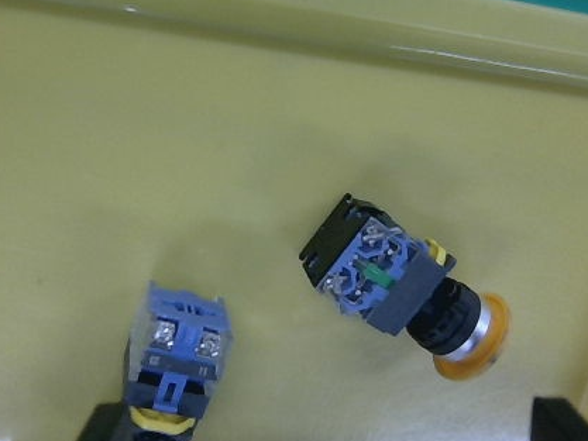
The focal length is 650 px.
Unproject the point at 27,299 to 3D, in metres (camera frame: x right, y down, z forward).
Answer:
(-0.096, 0.028, 0.237)

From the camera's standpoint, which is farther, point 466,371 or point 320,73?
point 466,371

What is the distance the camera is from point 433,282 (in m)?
0.24

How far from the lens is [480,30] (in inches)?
8.08

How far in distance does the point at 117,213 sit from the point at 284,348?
0.09m

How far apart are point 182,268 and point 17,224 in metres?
0.06

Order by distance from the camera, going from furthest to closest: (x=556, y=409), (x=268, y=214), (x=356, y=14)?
(x=268, y=214), (x=356, y=14), (x=556, y=409)

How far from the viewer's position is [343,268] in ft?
0.76

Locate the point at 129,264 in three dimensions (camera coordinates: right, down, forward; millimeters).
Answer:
(-61, 16, 240)

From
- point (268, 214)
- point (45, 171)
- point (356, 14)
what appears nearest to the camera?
point (356, 14)

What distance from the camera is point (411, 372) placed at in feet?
0.93

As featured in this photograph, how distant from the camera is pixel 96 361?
25.1cm

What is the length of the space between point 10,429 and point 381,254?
0.513 ft

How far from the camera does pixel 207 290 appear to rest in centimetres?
25.1

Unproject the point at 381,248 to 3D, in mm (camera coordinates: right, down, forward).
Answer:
(31, 10, 231)

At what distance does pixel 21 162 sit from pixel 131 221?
42mm

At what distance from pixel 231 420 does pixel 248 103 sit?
132 millimetres

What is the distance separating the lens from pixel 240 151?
233mm

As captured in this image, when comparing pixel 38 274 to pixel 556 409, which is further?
pixel 38 274

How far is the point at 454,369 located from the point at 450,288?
0.04m

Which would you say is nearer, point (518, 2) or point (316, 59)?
point (518, 2)

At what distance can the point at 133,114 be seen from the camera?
221 mm

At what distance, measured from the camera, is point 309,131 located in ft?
0.77
